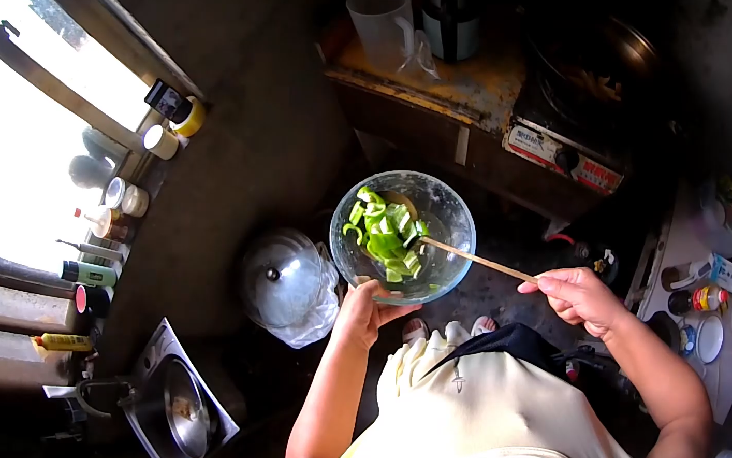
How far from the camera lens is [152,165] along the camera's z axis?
0.75 meters

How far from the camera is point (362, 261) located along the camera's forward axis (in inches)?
22.44

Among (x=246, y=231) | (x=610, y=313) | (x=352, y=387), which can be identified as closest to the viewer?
(x=610, y=313)

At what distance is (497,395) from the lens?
0.29 m

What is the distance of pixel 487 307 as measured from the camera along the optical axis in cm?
132.5

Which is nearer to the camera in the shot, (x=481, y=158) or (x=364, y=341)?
(x=364, y=341)

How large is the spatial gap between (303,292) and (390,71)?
2.354 feet

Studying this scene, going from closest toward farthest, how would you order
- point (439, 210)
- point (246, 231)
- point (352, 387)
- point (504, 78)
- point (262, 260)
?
point (352, 387)
point (439, 210)
point (504, 78)
point (262, 260)
point (246, 231)

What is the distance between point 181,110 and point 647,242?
168.9cm

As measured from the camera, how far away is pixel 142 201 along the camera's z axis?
2.419 feet

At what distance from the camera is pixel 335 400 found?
0.37m

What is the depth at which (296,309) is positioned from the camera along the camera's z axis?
39.71 inches

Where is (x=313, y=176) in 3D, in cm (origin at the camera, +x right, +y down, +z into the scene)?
(-27.1, -26.3, 158.9)

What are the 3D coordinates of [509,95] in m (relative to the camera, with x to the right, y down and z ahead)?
(0.354, -0.335, 0.689)

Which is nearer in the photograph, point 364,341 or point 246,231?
point 364,341

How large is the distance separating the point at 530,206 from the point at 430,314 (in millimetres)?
769

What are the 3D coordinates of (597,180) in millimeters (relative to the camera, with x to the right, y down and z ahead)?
(484, -101, 534)

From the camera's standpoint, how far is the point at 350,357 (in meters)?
0.39

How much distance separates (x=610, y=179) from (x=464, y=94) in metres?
0.41

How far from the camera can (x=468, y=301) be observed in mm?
1340

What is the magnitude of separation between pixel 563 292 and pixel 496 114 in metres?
0.51

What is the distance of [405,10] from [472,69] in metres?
0.25
